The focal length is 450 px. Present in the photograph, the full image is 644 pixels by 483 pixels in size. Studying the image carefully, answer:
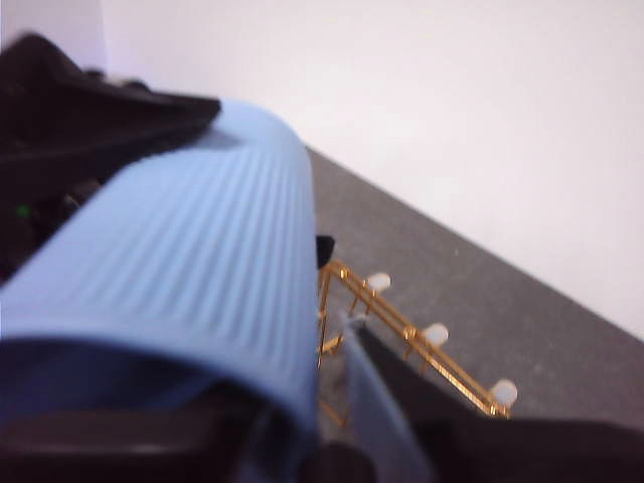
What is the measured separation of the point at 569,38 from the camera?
0.611m

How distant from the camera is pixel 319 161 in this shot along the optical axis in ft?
3.205

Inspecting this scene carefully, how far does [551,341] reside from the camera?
67.6 cm

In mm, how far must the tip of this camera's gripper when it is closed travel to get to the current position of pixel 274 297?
35

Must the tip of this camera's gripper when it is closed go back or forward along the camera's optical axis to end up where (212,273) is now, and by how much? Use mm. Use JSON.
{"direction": "back", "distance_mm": 33}

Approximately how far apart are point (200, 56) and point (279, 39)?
0.241 meters

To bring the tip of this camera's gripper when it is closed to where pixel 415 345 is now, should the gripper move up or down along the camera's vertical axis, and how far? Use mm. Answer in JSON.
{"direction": "down", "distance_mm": 68}

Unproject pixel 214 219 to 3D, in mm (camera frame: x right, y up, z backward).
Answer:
(-30, 5, -118)

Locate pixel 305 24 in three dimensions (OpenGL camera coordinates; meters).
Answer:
(-0.046, 0.400, -0.846)

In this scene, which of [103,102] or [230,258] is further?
[103,102]

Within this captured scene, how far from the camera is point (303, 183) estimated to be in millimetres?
162

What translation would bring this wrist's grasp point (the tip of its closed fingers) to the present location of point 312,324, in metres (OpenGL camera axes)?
(-0.004, 0.005, 0.022)

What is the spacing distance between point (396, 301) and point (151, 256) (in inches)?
23.92

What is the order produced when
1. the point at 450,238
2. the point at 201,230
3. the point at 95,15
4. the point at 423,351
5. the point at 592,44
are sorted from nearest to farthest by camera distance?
1. the point at 201,230
2. the point at 423,351
3. the point at 592,44
4. the point at 450,238
5. the point at 95,15

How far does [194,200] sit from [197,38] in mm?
1030

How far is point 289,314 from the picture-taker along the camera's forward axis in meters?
0.105

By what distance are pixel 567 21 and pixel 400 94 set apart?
0.899 ft

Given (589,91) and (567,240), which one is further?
(567,240)

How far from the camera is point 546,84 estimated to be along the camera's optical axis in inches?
25.65

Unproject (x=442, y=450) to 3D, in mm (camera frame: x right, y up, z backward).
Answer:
(16, -29, -63)

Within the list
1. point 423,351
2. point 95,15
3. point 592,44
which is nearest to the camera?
point 423,351

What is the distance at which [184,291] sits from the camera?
0.304 ft

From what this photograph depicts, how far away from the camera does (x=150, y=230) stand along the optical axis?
0.349 ft

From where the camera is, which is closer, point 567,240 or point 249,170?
point 249,170

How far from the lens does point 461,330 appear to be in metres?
0.660

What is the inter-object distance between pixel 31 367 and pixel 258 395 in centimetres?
6.3

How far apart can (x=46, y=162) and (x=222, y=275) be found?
0.075m
